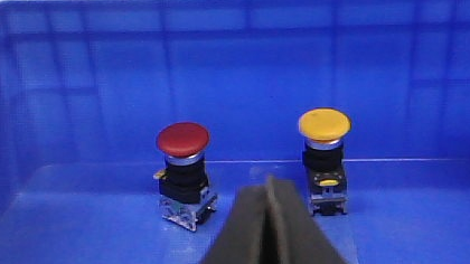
If this photo were flipped top-to-bottom, which side of the red button near (181, 140) would the yellow button near (322, 123) be on: right or left?
Answer: right
Which of the two gets the smaller horizontal pixel coordinate, the yellow button near (322, 123) or the red button near (181, 140)?
Answer: the red button
